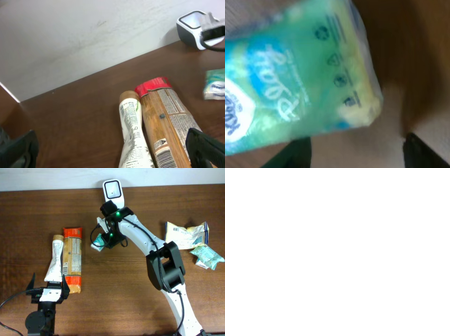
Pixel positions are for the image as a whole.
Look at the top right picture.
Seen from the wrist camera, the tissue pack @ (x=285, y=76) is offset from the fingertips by 2.6 centimeters to the left.
